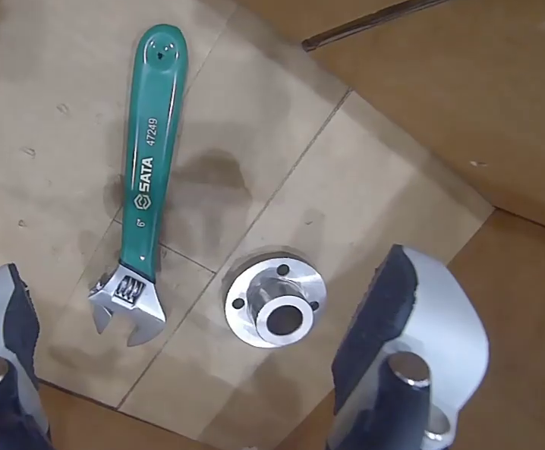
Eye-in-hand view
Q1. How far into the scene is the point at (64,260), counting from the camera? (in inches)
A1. 6.6 in.

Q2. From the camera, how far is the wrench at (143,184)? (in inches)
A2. 6.3 in.

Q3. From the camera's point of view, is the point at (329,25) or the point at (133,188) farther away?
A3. The point at (133,188).

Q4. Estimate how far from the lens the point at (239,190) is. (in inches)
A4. 7.1 in.

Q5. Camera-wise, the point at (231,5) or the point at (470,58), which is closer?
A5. The point at (470,58).

